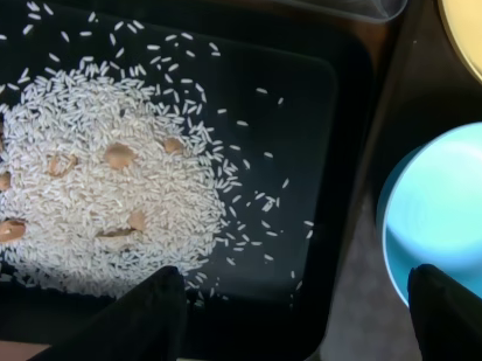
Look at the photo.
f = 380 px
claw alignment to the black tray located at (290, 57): left by 3 mm / up by 21 mm
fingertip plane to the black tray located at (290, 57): 167 mm
